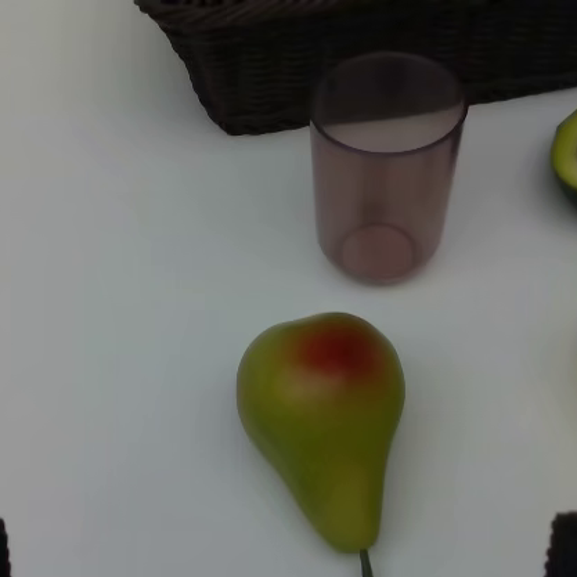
Q1. What's the image-vertical offset of the cup at (389, 114) from the gripper's line in the wrist camera? Tell me briefly.
A1. Target offset 18 mm up.

Q2. To get my fingers lined up with the pear at (321, 388), which way and how far do I move sideways? Answer in a sentence.
A2. That's 24 mm right.

Q3. How far across, left or right, is the cup at (389, 114) from the jaws? Tell me briefly.
A3. 60 mm right, roughly.

Q4. find the forward offset of the pear at (321, 388) from the fingertips along the tool axis
Tell me briefly.
A4. Close to 198 mm.

Q5. if the hand moves 100 mm straight ahead, does it still fall short of the cup at (389, 114)
Yes or no?
A5. yes

